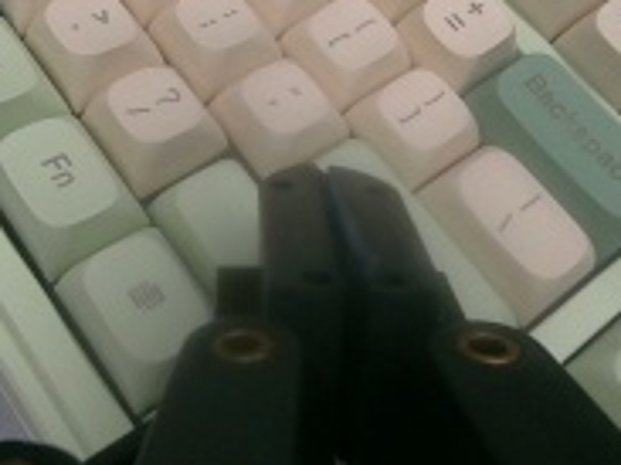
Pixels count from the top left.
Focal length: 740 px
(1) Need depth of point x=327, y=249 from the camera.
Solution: 8 cm.
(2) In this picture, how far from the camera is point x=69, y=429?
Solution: 10 cm.
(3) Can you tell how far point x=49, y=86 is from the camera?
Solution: 11 cm.
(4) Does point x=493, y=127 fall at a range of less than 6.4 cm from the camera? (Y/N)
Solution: N.
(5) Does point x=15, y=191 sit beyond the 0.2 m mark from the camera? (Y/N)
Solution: N.
